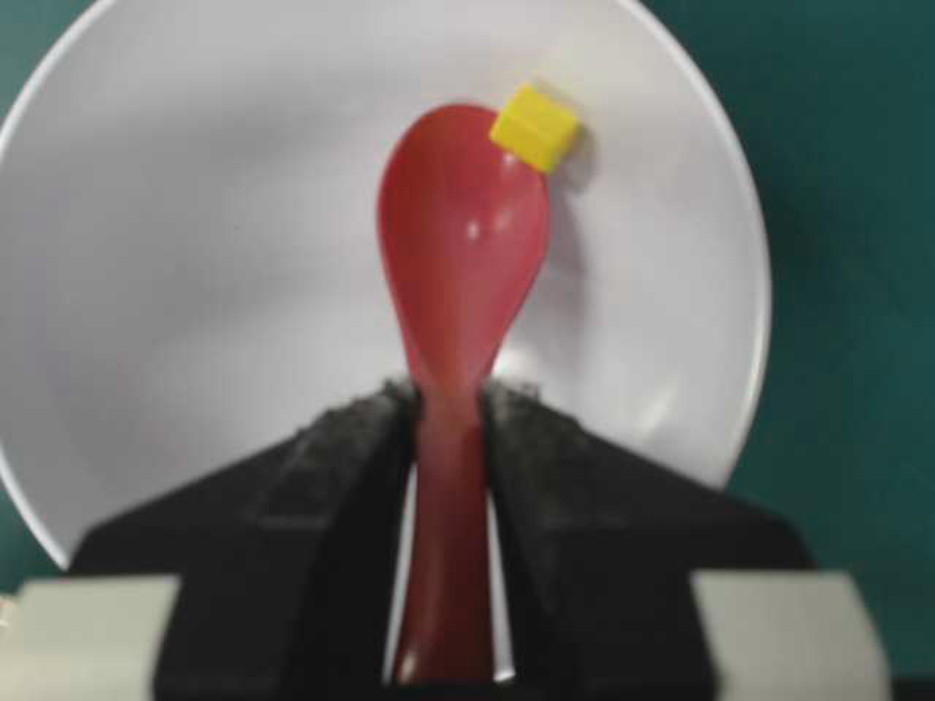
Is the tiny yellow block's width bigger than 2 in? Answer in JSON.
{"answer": false}
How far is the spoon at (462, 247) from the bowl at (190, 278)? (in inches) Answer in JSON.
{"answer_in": 2.8}
